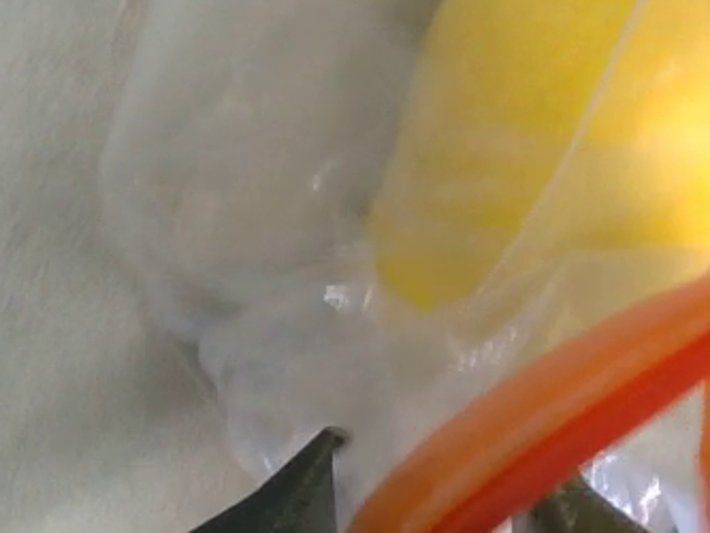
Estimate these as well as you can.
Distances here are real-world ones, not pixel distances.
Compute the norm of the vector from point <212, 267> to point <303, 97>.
3.1 cm
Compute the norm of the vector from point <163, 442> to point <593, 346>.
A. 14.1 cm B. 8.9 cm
B
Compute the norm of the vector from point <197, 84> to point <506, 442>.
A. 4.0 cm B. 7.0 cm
B
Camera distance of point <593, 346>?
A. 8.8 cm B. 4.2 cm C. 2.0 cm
A
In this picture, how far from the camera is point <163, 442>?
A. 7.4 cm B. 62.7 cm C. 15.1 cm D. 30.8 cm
C
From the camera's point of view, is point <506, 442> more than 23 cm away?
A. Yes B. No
B
